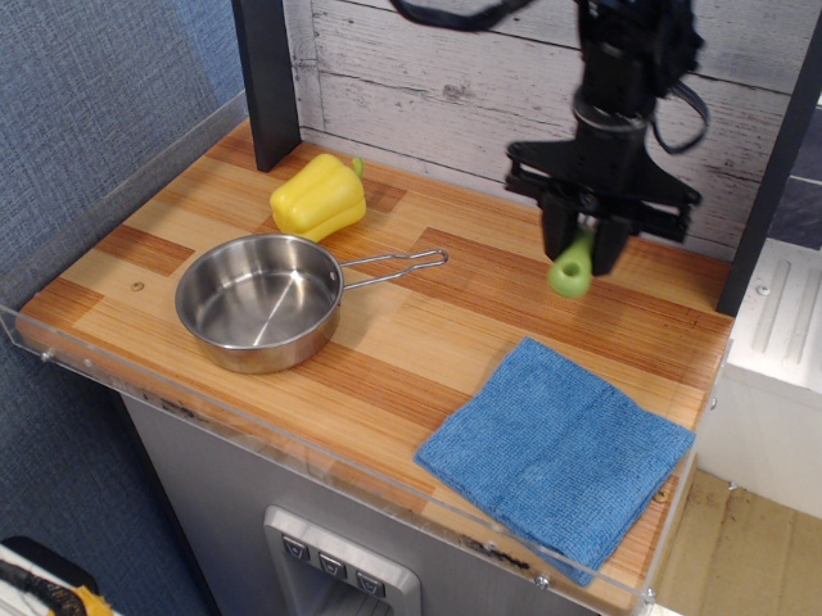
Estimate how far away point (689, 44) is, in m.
0.345
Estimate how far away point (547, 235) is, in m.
0.442
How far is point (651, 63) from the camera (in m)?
0.346
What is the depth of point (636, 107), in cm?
36.1
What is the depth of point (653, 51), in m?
0.341
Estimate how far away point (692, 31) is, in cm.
34.0
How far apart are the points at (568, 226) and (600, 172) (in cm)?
5.7
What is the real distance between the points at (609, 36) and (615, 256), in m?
0.126
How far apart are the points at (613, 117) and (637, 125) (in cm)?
1.2
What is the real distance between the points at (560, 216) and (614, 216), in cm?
2.9
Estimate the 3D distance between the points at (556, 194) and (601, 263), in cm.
5.0
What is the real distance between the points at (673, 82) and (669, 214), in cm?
7.9
